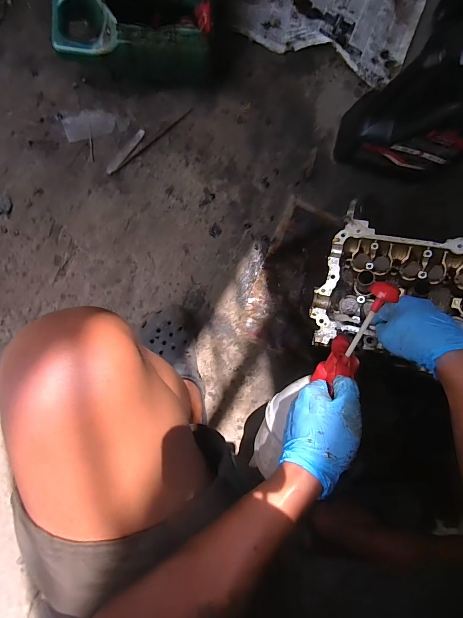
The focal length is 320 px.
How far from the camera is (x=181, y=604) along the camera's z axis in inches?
9.06

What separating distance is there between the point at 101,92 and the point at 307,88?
41.9 cm

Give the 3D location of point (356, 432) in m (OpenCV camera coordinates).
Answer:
(0.119, 0.116, 0.302)

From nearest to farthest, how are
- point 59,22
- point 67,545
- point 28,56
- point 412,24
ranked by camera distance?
point 67,545, point 59,22, point 28,56, point 412,24

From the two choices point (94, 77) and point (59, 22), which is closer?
point (59, 22)

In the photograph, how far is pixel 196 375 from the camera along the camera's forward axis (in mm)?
575

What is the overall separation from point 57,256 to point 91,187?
0.488 feet

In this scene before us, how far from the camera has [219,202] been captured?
652 mm

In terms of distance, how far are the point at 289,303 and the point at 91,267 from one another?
40.1 centimetres

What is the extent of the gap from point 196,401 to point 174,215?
0.360m

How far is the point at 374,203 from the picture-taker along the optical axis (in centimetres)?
70.2

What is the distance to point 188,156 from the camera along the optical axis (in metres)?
0.638

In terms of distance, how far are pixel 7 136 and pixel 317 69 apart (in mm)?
629

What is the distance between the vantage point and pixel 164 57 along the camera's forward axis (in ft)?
1.814

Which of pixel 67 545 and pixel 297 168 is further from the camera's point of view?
pixel 297 168

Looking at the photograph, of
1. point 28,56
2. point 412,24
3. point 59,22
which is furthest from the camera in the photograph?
point 412,24

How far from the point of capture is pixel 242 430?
2.181ft

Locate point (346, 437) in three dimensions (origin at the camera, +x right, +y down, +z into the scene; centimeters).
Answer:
(10.7, 11.9, 29.5)

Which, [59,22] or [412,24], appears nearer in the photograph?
[59,22]

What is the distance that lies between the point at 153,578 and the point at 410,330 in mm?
352

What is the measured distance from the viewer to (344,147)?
0.657 metres

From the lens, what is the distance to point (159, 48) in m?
0.540

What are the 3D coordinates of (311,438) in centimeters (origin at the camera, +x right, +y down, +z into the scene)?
(7.5, 12.1, 29.8)
